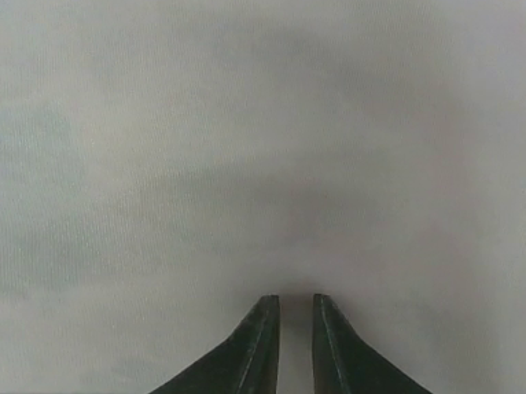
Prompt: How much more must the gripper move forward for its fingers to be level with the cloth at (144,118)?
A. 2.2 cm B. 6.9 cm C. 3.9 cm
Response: C. 3.9 cm

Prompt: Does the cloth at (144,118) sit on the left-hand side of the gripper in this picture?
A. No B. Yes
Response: B. Yes

